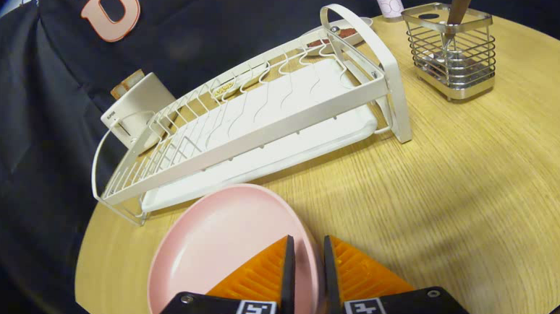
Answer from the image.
Question: Compare the depth of pixel [474, 128] and pixel [307, 164]; which is closer to the camera? Answer in a sentence.
Answer: Of pixel [474, 128] and pixel [307, 164], nearest the camera position is pixel [474, 128].

Question: does the table seen at [485, 177] exceed 7 cm in distance from the camera
Answer: yes

Question: Could you tell me how far apart pixel [312, 111] and the table seen at [485, 177] really are, in centimetres? Round it. Answer in a sentence.
Answer: In the real scene, pixel [312, 111] and the table seen at [485, 177] are separated by 15 cm, point to point.

Question: Order pixel [175, 66] and pixel [252, 27] by distance to the camera: which is closest? Answer in a sentence.
Answer: Weighing pixel [175, 66] against pixel [252, 27] for camera distance, the nearer is pixel [252, 27].

Question: Pick the nearer of pixel [312, 111] and pixel [122, 36]. Answer in a sentence.
Answer: In the comparison between pixel [312, 111] and pixel [122, 36], the closer to the camera is pixel [312, 111].

